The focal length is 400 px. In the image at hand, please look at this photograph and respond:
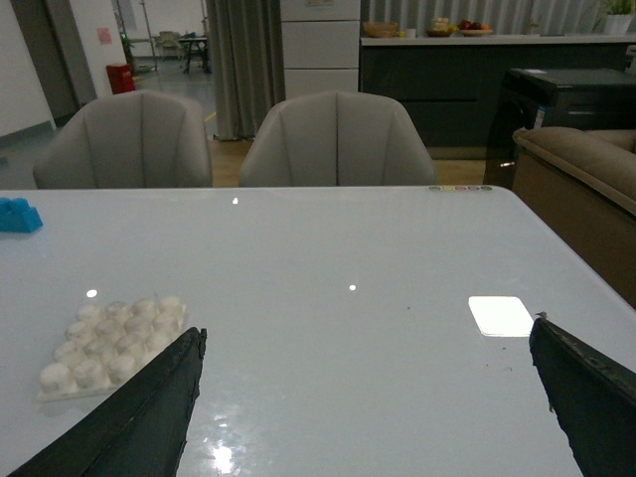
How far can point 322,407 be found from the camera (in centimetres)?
38.8

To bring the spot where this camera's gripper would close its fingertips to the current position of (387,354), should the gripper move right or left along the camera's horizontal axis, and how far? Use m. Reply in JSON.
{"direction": "right", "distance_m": 0.070}

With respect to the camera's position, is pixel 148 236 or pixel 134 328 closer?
pixel 134 328

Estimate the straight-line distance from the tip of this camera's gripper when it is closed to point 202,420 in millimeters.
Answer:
333

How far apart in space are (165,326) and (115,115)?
2.477 feet

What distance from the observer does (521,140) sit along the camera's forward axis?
1.659m

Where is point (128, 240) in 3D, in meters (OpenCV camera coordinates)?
(-0.332, -0.004, 0.689)

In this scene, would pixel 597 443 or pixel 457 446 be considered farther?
pixel 457 446

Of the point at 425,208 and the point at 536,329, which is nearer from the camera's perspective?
the point at 536,329

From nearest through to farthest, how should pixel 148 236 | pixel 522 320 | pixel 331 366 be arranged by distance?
pixel 331 366
pixel 522 320
pixel 148 236

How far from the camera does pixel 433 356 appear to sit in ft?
1.469

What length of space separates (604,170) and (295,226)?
3.510 ft

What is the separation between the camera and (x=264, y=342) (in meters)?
0.468

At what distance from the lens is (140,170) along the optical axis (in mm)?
1006

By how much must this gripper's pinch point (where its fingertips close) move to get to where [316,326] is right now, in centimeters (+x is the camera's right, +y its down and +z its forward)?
(-1.0, 8.1, 39.3)

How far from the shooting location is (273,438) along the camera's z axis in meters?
0.359

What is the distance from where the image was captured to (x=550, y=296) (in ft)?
1.783

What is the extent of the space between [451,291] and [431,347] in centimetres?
12.0

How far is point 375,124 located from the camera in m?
0.965

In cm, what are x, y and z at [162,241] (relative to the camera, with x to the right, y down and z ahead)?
(-27.1, -0.2, 68.6)

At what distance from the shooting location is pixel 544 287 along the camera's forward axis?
560mm

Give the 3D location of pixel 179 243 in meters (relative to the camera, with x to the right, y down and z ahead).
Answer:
(-0.239, 0.001, 0.679)

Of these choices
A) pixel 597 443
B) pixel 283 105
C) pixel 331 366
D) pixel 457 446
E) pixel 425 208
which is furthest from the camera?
pixel 283 105

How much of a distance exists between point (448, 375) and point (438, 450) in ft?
0.299

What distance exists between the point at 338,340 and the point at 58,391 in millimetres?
294

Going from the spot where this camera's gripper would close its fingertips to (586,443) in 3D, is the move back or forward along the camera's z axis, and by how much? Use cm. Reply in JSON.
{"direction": "back", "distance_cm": 1.9}

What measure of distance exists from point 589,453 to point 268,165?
903 millimetres
